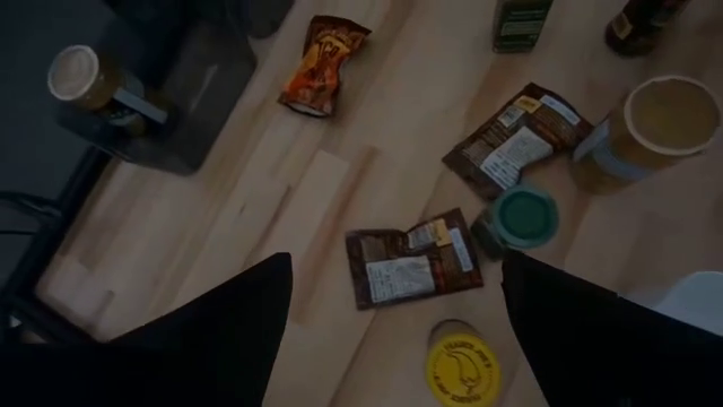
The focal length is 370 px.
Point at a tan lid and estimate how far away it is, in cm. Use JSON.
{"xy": [73, 67], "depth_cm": 34.8}
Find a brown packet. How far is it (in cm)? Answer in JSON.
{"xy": [415, 265], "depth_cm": 34.8}
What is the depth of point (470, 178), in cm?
36.3
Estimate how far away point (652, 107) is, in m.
0.248
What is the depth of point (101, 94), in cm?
35.3
